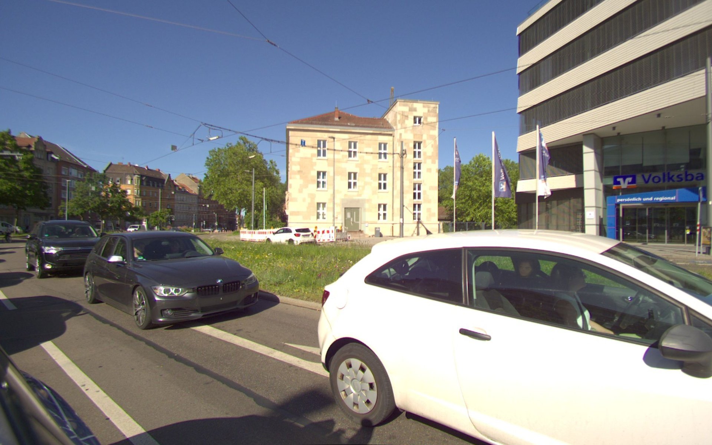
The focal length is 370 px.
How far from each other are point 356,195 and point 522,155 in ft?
58.1

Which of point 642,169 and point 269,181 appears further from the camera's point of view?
point 269,181

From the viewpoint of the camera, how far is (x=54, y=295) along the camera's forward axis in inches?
324

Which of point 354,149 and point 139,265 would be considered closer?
point 139,265

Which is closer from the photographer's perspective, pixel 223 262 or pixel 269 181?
pixel 223 262

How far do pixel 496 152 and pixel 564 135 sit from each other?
34.4 ft

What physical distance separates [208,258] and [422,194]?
38042mm

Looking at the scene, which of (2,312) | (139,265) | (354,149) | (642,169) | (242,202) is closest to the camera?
(139,265)

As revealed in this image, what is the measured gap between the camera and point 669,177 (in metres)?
26.5

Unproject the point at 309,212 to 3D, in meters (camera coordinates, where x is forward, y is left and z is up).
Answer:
(41.84, 4.70, 0.95)

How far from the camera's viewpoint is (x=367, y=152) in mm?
43196

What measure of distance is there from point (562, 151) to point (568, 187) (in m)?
3.13

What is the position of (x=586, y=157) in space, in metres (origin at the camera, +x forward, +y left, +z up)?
(28.43, -18.17, 4.81)

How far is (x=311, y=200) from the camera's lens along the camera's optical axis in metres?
41.9

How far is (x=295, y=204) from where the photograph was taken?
4159 centimetres

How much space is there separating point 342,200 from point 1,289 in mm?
34623

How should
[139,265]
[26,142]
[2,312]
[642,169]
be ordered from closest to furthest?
[139,265]
[2,312]
[642,169]
[26,142]

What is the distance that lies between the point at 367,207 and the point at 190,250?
35844mm

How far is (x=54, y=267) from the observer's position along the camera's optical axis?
10.3 meters

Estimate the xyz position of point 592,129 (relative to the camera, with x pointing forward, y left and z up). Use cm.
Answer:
(2733, -1785, 655)

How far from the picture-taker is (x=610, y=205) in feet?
88.6

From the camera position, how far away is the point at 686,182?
28.1 metres

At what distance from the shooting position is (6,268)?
1387cm
